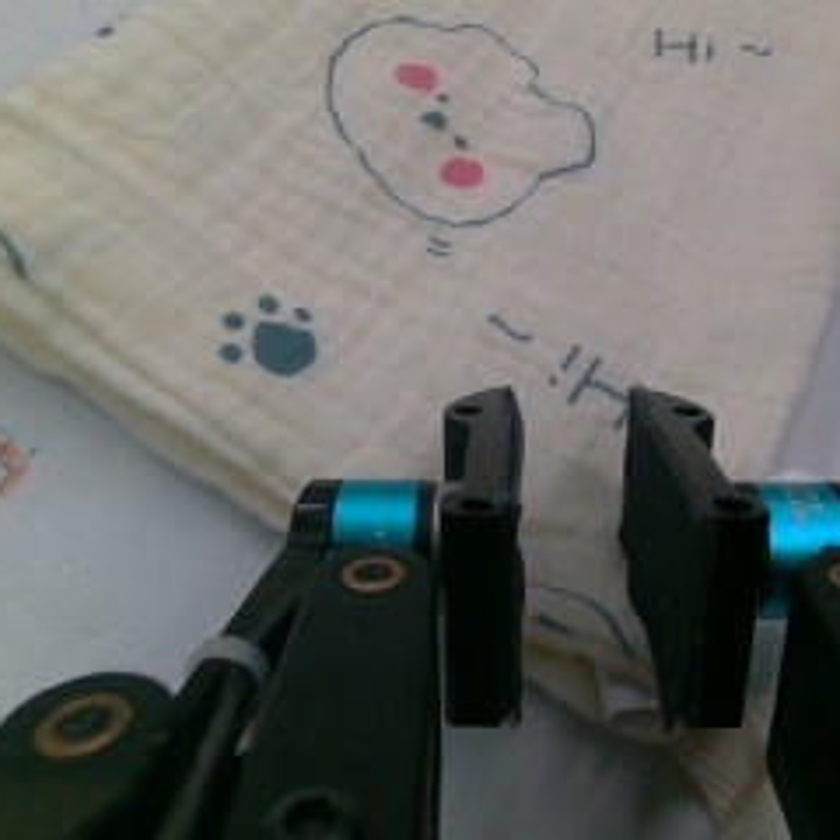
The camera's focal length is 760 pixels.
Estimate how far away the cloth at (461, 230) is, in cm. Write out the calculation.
Real span ≈ 14.2 cm
Opposite edges: (52, 61), (806, 373)
Span in the image = √((806 - 52)² + (373 - 61)²) = 816 px
Distance = focal length · real span / span in the image = 760 · 14.2 / 816 = 13.2 cm
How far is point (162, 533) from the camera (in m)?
0.111
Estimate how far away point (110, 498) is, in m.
0.114
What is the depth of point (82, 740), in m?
0.054
